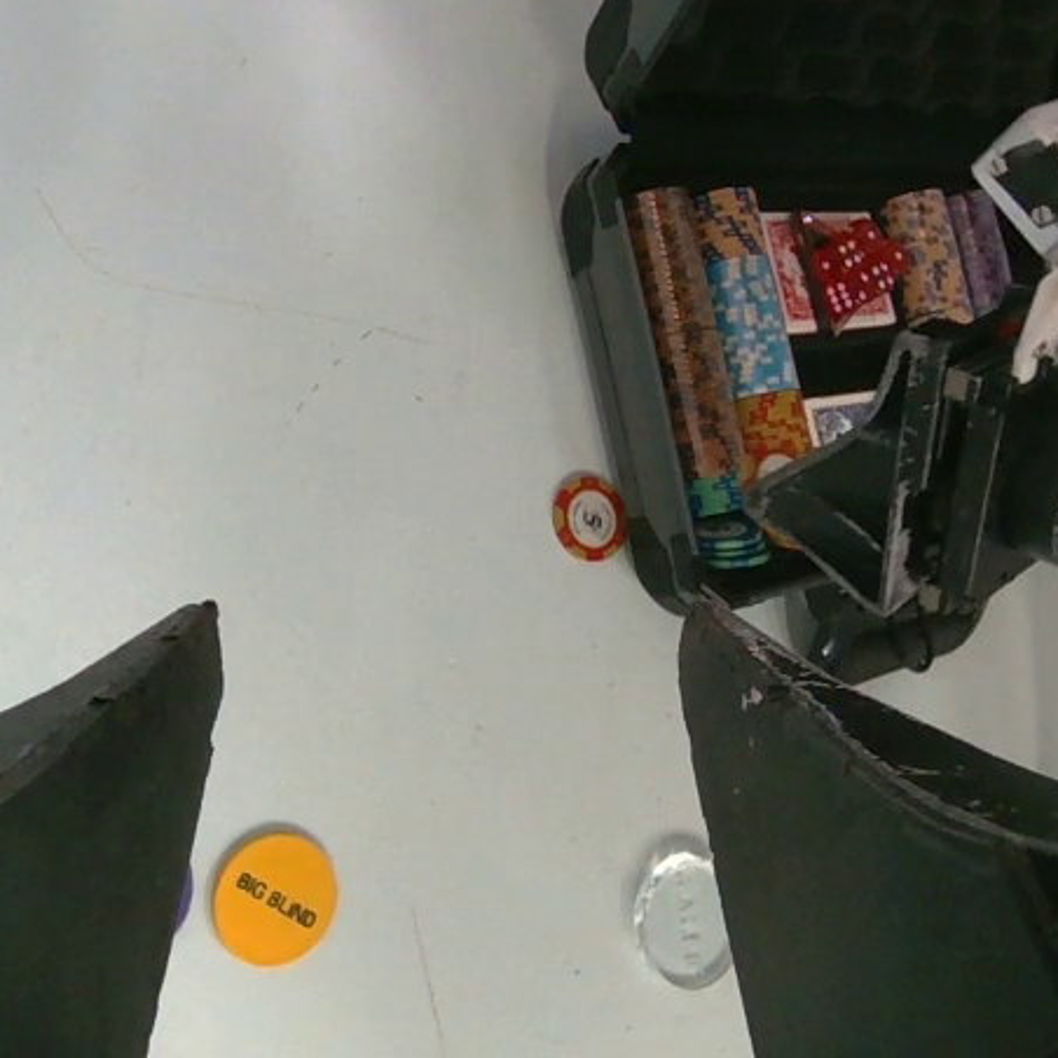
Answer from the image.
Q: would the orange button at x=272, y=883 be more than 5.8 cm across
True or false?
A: False.
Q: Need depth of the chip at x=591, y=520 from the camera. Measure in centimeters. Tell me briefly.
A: From where the picture was taken, the chip at x=591, y=520 is about 47.0 cm away.
